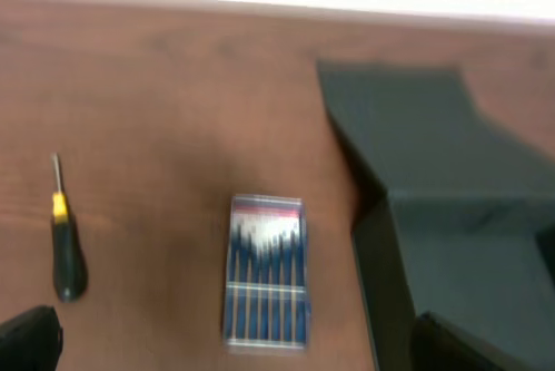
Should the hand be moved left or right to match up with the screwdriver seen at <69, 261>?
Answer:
Left.
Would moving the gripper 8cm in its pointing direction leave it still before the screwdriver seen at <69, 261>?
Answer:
Yes.
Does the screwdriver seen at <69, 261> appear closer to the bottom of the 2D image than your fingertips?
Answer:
No.
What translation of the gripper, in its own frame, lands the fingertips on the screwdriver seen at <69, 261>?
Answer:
Left: 14.0cm, down: 10.4cm, forward: 17.4cm.
